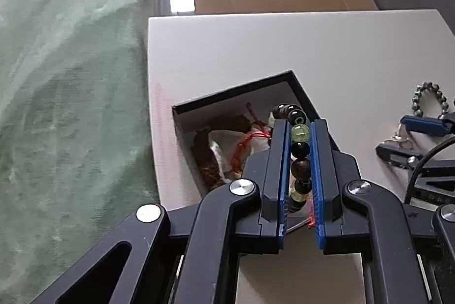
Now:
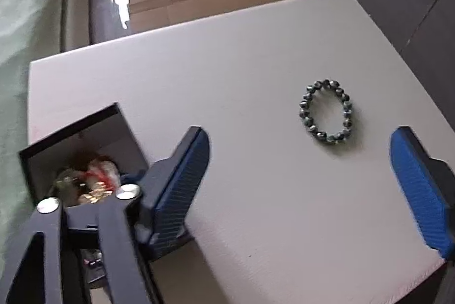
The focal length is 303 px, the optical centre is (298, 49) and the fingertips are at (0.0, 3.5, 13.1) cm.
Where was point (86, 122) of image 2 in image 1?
[253, 85]
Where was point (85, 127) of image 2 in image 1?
[250, 90]
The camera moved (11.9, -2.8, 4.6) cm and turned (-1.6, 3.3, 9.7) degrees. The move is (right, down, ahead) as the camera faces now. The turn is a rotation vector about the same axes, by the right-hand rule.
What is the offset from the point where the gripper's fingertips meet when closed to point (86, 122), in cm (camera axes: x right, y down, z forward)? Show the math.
Same point in image 1: (253, 85)
Lens distortion: too large to triangulate
Depth ≈ 18.5 cm
Right of the camera ≈ -16.2 cm
Down from the camera ≈ 5.5 cm
Offset = (right, down, depth) - fingertips = (-16.2, 5.5, 18.5) - (0.0, 3.5, 13.1) = (-16.2, 2.0, 5.4) cm
If I closed now, would that point be between the fingertips? no
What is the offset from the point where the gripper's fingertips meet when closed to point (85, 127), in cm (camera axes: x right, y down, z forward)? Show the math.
Same point in image 1: (250, 90)
Lens distortion: too large to triangulate
Depth ≈ 18.6 cm
Right of the camera ≈ -16.4 cm
Down from the camera ≈ 5.9 cm
Offset = (right, down, depth) - fingertips = (-16.4, 5.9, 18.6) - (0.0, 3.5, 13.1) = (-16.4, 2.4, 5.5) cm
If I closed now, would that point be between the fingertips? no
